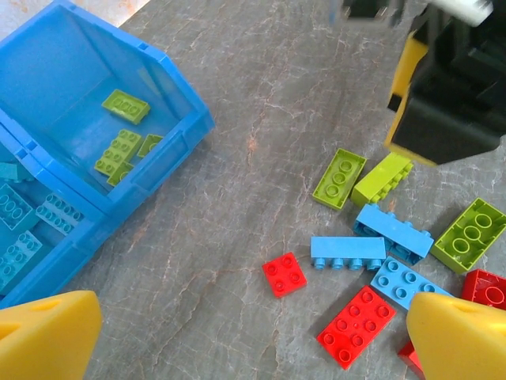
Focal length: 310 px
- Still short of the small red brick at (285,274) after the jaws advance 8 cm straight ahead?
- Yes
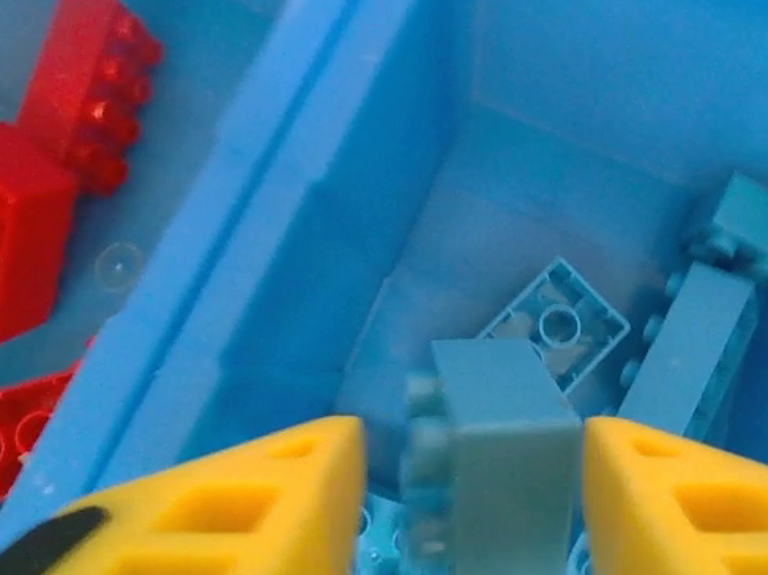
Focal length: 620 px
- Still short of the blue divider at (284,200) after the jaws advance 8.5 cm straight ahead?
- No
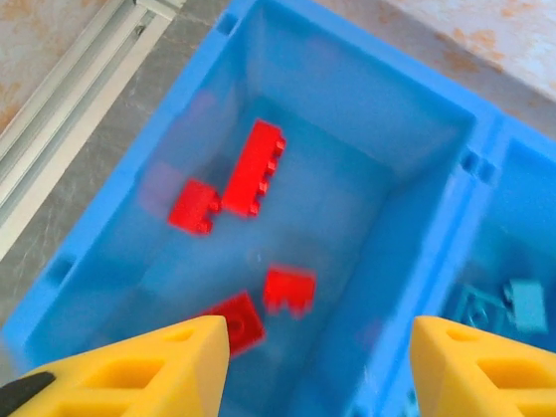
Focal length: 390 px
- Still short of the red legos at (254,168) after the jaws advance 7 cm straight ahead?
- Yes
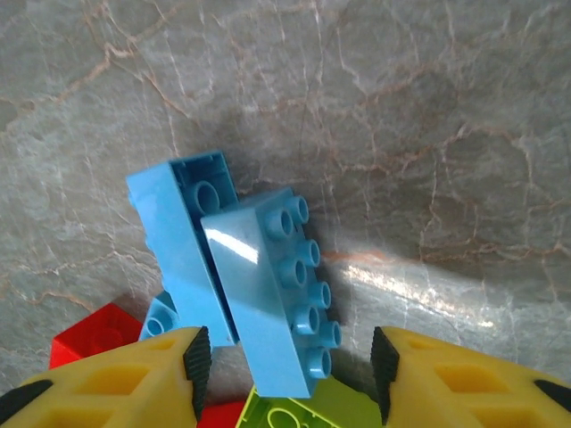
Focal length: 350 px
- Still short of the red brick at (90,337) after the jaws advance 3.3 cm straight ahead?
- Yes
